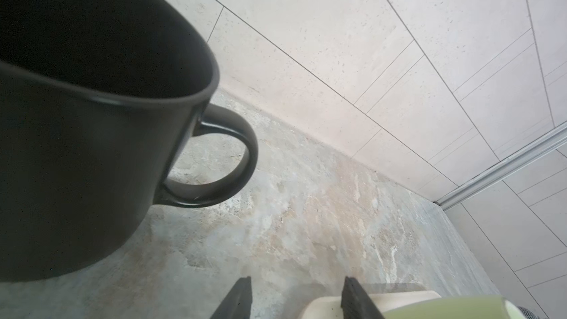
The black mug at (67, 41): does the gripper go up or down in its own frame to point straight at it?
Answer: up
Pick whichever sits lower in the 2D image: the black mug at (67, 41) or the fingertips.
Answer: the fingertips
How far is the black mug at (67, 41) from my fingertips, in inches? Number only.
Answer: 5.6
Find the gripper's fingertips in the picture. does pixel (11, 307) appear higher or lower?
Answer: lower
